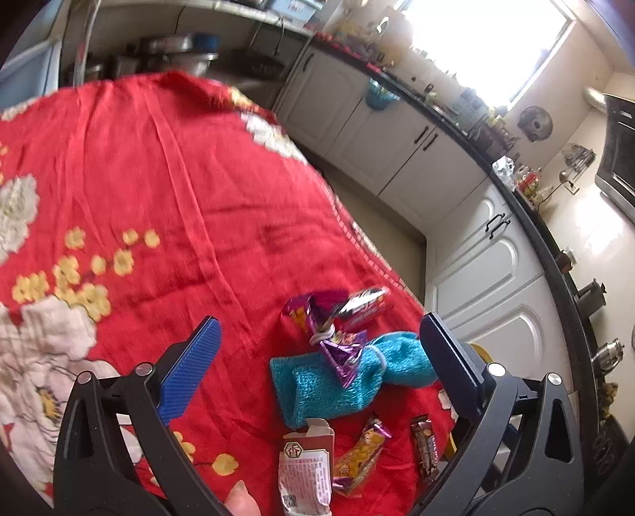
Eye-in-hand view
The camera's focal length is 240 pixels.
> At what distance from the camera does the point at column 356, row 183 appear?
From where the picture was taken, the point at column 356, row 183 is about 147.8 cm away.
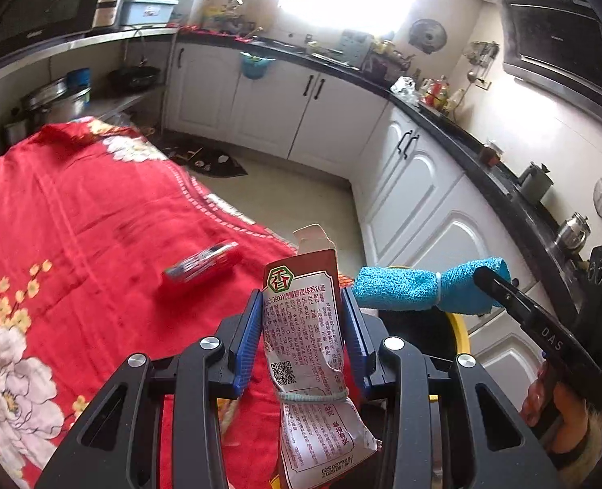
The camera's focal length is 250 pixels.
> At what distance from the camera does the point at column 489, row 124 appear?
From where the picture was taken, the point at column 489, row 124 is about 101.6 cm away.
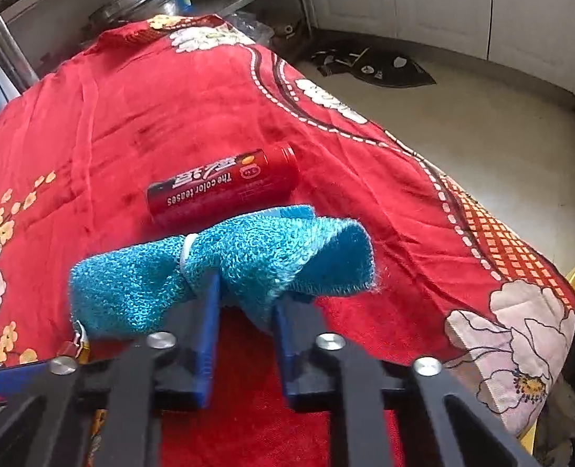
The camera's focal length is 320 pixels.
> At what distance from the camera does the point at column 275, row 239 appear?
From where the picture was taken, the point at column 275, row 239 is about 11.6 cm away.
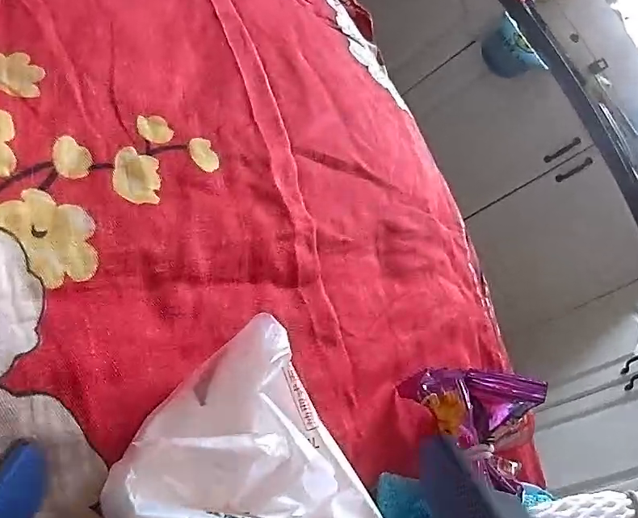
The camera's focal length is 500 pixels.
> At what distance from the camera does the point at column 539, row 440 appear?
From where the picture was taken, the point at column 539, row 440 is about 102.3 cm away.
